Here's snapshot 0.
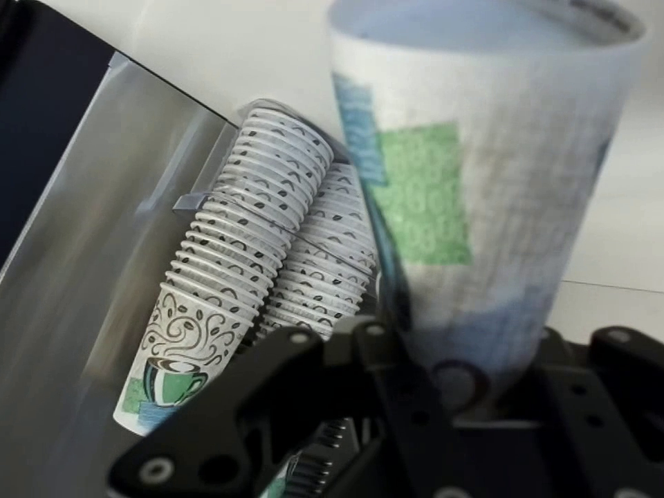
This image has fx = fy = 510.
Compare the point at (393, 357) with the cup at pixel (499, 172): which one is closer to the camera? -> The cup at pixel (499, 172)
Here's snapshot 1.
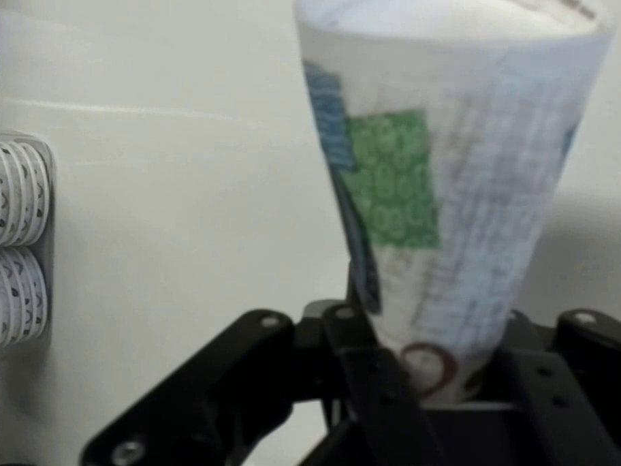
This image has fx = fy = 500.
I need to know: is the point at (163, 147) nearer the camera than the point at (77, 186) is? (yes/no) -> Yes
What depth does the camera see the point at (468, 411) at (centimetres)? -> Roughly 9.6 cm
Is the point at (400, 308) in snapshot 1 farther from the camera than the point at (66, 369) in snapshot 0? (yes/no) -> No
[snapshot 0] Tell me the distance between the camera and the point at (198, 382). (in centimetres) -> Roughly 40.5 cm
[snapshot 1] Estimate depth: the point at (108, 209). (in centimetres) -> Roughly 38.2 cm
